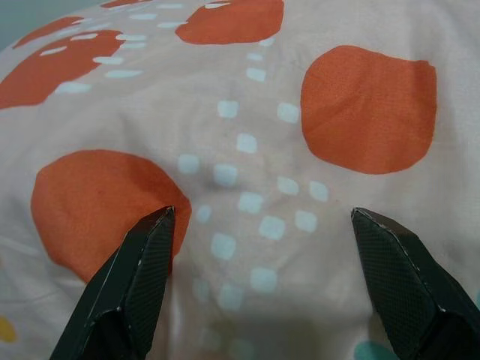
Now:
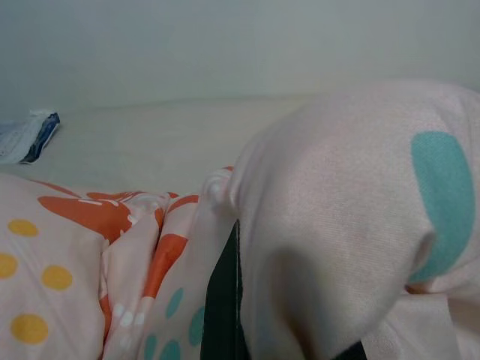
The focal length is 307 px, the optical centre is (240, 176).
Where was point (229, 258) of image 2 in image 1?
on the gripper
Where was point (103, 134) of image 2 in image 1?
hidden
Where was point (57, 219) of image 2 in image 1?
out of view
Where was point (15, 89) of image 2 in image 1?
out of view
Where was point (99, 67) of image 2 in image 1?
out of view
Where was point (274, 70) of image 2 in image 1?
out of view
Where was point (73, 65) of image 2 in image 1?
out of view
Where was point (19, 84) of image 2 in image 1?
out of view
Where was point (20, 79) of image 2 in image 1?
out of view
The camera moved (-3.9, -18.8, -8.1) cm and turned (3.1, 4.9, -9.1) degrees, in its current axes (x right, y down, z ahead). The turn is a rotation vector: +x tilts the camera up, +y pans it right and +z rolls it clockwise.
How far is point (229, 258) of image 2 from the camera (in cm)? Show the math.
In image 1: it moves with the camera, so can't triangulate
Depth by eye ≈ 7.8 cm
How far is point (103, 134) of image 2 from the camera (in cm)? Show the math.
In image 1: hidden, so can't triangulate
Depth by eye ≈ 79.8 cm
